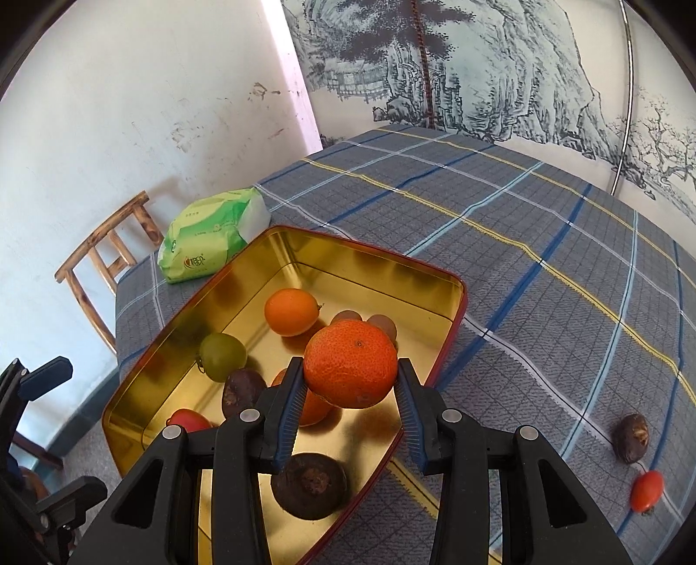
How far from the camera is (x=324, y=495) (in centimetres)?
10.7

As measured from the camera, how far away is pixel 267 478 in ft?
0.450

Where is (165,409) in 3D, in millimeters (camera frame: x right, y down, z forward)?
(-156, 99, 174)

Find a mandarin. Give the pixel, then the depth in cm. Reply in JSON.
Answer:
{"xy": [350, 363], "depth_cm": 10.1}

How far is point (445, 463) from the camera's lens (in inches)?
2.49

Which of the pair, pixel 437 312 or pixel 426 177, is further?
pixel 426 177

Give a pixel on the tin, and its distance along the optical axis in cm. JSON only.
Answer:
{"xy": [143, 360], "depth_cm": 15.6}

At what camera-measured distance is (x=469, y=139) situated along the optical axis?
0.440m

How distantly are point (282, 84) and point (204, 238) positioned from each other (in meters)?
0.905

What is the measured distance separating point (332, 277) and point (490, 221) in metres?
0.184

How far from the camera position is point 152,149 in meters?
0.607

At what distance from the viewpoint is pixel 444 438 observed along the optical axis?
70 mm

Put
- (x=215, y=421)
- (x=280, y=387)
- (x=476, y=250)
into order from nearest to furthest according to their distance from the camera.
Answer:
(x=280, y=387) → (x=215, y=421) → (x=476, y=250)

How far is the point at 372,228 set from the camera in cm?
28.0

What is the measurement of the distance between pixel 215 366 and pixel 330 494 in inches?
4.49

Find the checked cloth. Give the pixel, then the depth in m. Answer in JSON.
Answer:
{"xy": [522, 243], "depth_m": 0.229}

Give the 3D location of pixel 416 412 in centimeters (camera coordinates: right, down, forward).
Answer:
(2.3, 3.9, 8.2)

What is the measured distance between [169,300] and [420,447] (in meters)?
0.301

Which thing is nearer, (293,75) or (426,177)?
(426,177)

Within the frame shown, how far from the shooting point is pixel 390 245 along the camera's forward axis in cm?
25.8
